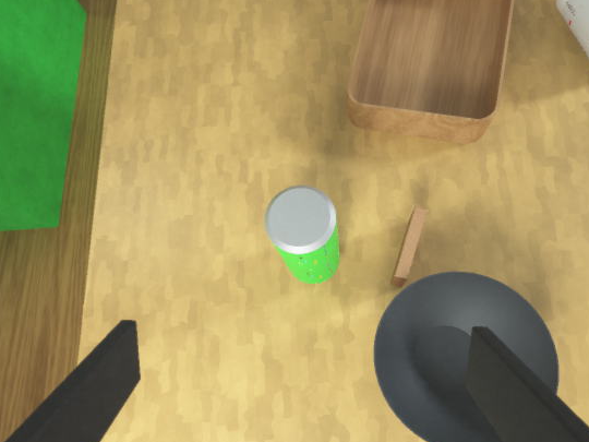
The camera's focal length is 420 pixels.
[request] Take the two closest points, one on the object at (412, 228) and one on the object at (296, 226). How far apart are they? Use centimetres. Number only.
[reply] 5.3
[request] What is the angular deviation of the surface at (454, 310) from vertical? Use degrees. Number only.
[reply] 50
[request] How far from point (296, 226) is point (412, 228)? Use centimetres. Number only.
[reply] 13.2
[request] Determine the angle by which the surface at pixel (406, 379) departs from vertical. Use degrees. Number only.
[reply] 49
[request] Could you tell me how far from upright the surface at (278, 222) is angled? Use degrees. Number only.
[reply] 90
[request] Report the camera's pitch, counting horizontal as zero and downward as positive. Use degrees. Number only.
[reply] 70
